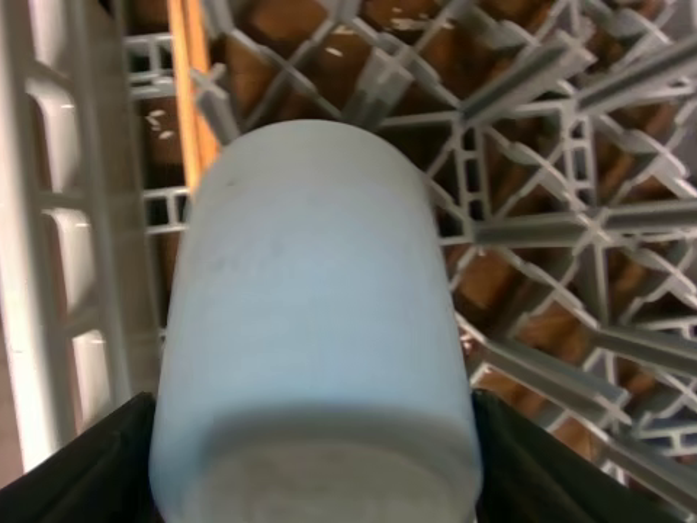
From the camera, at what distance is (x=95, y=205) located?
0.502 feet

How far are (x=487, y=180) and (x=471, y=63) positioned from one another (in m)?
0.057

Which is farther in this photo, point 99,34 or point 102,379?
point 99,34

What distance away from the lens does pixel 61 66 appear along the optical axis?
14.3cm

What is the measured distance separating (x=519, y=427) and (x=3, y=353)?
22.6cm

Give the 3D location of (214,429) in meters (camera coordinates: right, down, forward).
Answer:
(-0.022, 0.027, 0.074)

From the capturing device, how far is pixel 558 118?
0.716 ft

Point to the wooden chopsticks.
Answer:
[188,87]

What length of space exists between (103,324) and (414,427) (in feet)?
0.389

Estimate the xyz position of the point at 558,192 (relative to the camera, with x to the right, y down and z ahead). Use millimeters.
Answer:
(92, -31, 218)

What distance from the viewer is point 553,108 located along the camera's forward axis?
0.708ft

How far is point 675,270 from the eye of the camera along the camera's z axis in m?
0.216

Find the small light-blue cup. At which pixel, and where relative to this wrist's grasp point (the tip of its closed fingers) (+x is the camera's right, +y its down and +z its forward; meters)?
(314, 320), offset (0.003, -0.024, -0.011)

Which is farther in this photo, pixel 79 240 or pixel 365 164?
pixel 79 240

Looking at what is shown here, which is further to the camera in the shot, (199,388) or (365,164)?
(365,164)

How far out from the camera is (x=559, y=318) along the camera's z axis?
0.236 m

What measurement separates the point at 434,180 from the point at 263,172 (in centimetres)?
12.0

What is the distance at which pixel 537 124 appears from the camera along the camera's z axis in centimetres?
22.8

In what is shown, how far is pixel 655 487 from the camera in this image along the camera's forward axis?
0.201 meters
